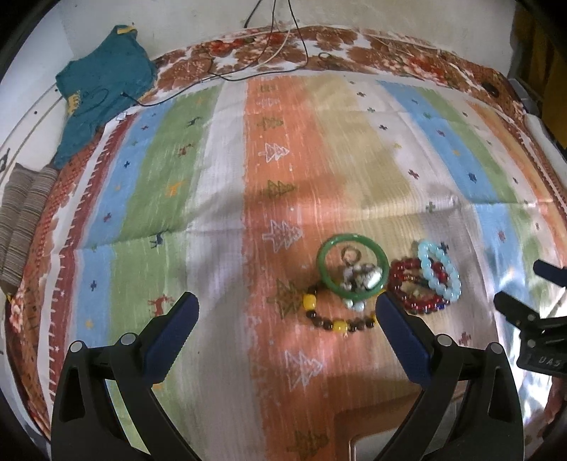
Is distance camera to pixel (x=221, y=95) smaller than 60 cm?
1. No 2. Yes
2.
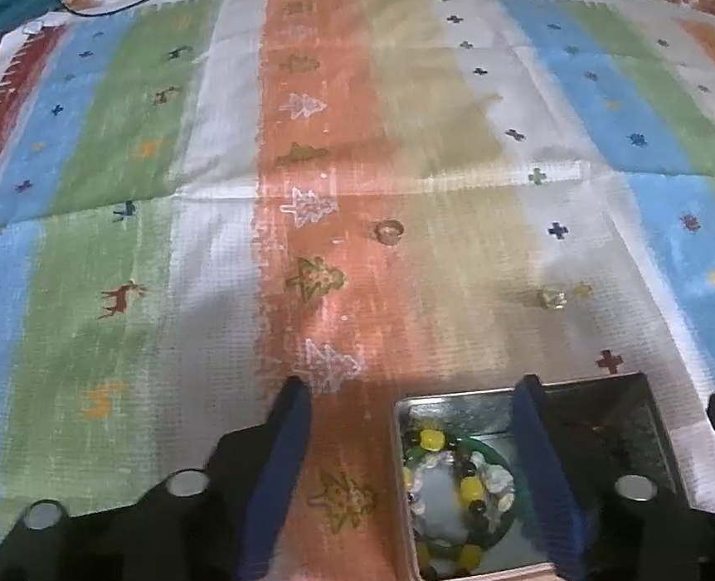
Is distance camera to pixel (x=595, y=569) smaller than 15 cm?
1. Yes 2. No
1.
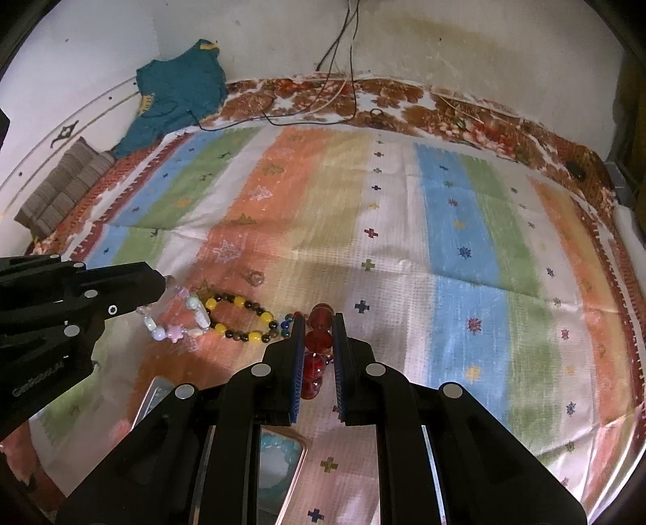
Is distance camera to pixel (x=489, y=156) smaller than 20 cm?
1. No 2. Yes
1.
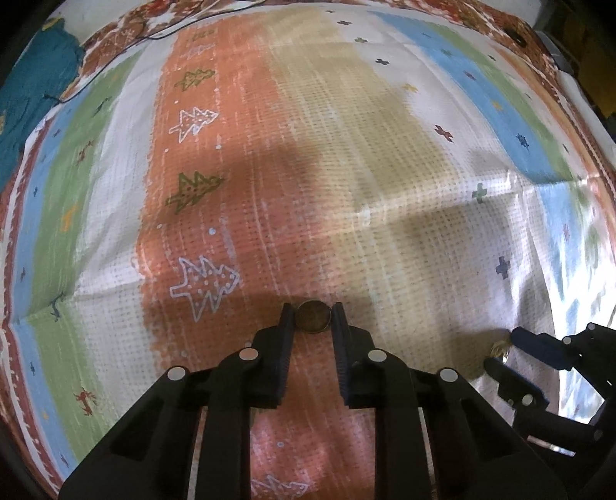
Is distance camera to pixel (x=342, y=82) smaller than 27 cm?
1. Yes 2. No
1.
